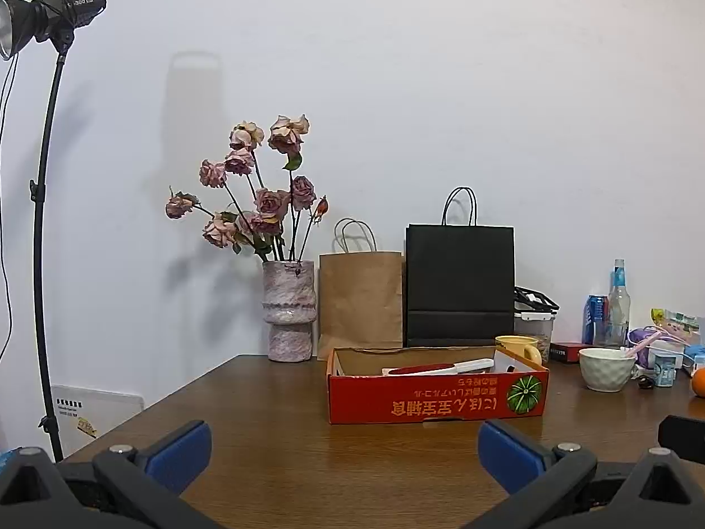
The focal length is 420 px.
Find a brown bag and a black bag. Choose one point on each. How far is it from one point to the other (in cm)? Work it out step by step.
Brown bag: at (362, 311), depth ≈ 100.7 cm
Black bag: at (458, 270), depth ≈ 93.7 cm
Gap across the image ≈ 23.8 cm
Depth gap = 100.7 − 93.7 = 7.0 cm
Total distance = √(gap across the image² + depth gap²) = √(23.8² + 7.0²) = 24.8 cm
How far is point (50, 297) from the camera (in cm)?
117.2
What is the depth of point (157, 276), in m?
1.125
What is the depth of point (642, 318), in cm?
100.0
